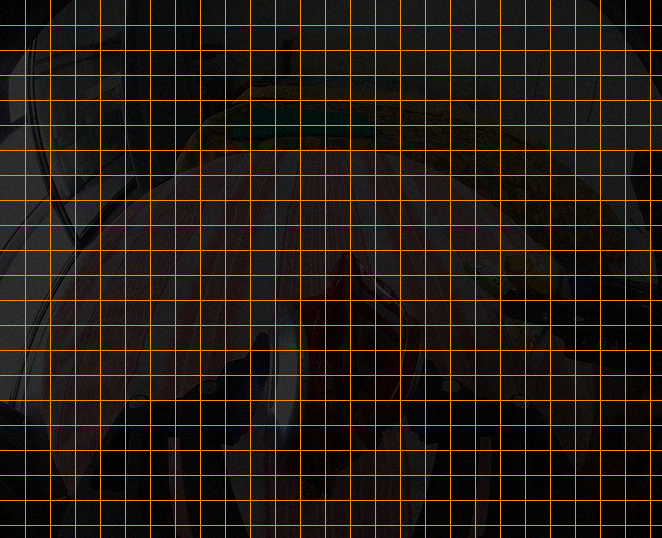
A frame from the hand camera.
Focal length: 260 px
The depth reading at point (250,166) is fifteen inches.
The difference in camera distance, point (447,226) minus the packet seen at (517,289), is seven inches.
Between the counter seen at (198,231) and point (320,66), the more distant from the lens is point (320,66).
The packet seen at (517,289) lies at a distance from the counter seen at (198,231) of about twelve inches.
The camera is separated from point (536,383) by six inches.
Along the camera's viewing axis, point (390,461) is five inches out.
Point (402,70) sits sixty-two inches from the camera.
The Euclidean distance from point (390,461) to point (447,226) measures eleven inches.
